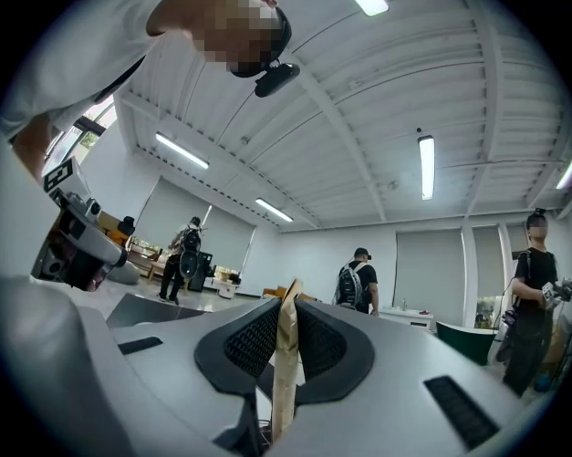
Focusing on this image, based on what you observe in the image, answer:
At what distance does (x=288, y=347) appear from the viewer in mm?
81

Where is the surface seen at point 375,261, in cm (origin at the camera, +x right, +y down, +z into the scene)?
(207.5, 76.2, 282.3)

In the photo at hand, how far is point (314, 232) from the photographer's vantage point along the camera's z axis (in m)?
4.328

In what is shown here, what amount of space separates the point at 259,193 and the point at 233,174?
0.835 metres

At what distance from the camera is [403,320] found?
159.9 cm

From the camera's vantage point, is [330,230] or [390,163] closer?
[390,163]

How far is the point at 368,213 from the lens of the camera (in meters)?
3.077

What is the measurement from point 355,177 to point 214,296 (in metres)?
4.358

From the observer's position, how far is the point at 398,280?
7.687ft

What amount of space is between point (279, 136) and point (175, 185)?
3436mm

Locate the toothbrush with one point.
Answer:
(286, 362)

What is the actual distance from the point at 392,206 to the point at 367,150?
159.5cm

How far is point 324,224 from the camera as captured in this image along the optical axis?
13.161 ft

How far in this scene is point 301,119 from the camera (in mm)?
1513

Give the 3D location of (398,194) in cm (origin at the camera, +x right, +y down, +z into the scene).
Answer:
(213.9, -65.2, 216.3)

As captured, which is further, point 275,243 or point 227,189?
point 275,243

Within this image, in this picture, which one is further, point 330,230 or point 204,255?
point 330,230

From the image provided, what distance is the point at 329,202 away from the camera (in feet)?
10.114
